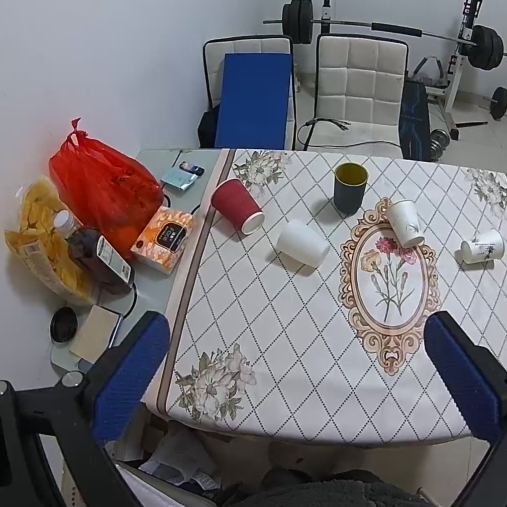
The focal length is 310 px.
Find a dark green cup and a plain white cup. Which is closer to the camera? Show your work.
Dark green cup: at (350, 176), depth ≈ 70.1 cm
Plain white cup: at (300, 241), depth ≈ 62.4 cm
Depths: 62.4 < 70.1
Answer: plain white cup
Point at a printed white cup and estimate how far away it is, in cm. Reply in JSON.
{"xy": [487, 246], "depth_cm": 60.1}
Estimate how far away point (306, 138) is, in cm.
142.6
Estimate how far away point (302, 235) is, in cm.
62.6
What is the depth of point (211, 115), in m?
1.39
